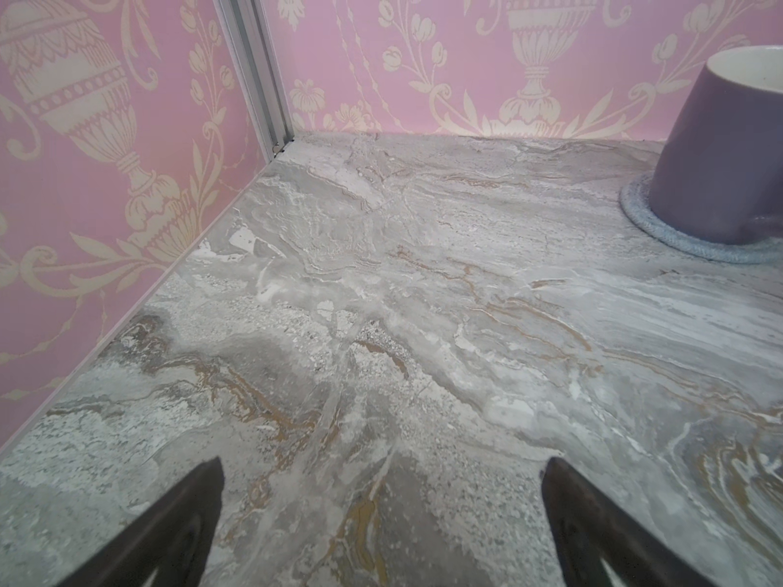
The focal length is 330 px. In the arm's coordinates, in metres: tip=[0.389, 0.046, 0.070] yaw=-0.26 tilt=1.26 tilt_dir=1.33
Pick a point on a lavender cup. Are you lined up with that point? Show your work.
Lavender cup: pixel (749, 147)
Where the gripper would land if lowered straight down: (388, 531)
Error right in the image ≈ 0.207 m
Error up in the image ≈ 0.146 m
Image right, in the arm's axes = (cos(yaw), sin(yaw)) = (cos(-0.26), sin(-0.26)) = (0.966, -0.257)
Image up, in the arm's axes = (-sin(yaw), cos(yaw)) = (0.257, 0.966)
Move = error right × image right + error up × image up = 0.207 × (0.966, -0.257) + 0.146 × (0.257, 0.966) = (0.237, 0.088) m
Goal = tip + move = (0.389, 0.046) + (0.237, 0.088) = (0.626, 0.134) m
Length of the move = √(0.237² + 0.088²) = 0.253 m
Lined up (within 0.02 m)? 0.253 ≥ 0.02, so no
